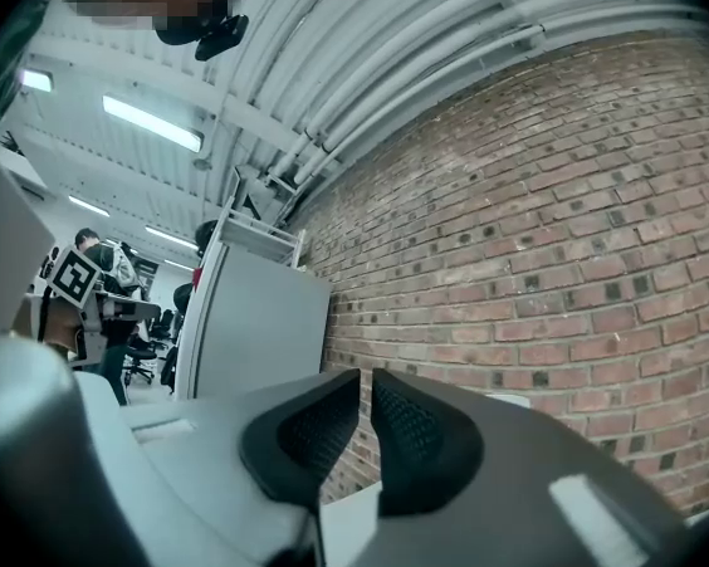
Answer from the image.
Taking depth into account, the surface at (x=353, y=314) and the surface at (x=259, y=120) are 1763 millimetres apart.
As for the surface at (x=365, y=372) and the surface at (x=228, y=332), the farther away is the surface at (x=365, y=372).
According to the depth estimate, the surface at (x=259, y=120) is 1216 millimetres from the camera.
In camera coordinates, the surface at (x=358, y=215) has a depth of 1052 millimetres.
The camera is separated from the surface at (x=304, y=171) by 1405 millimetres.
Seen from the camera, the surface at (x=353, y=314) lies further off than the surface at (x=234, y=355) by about 253 millimetres.
